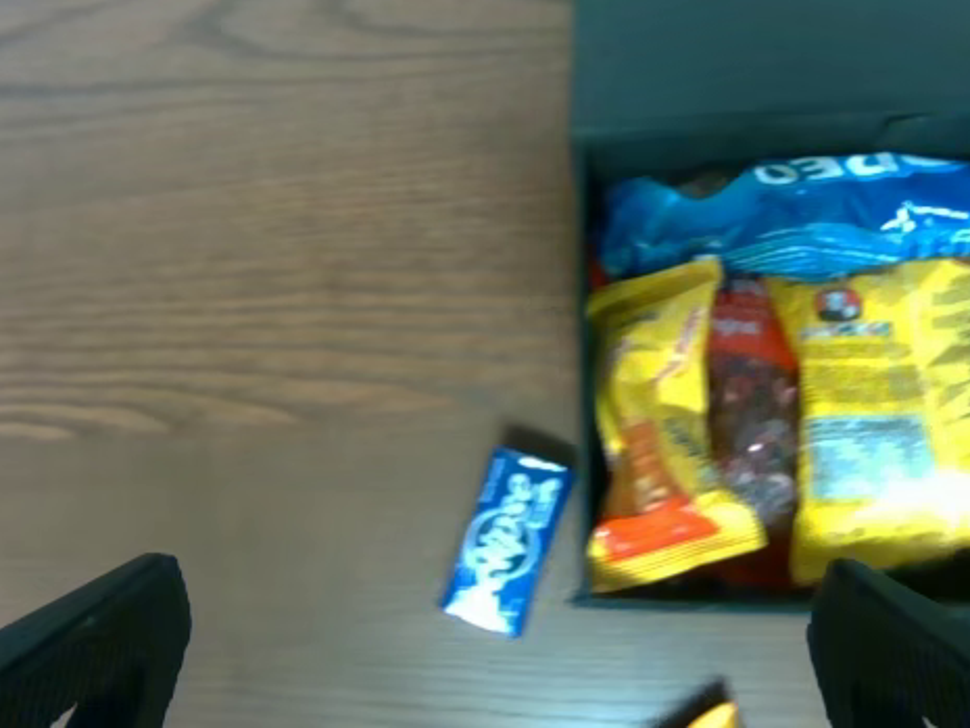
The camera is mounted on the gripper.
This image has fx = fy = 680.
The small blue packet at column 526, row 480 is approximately 1.4 inches in width.
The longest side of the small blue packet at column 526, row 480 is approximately 3.0 inches.
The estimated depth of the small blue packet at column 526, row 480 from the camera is 11.9 inches.
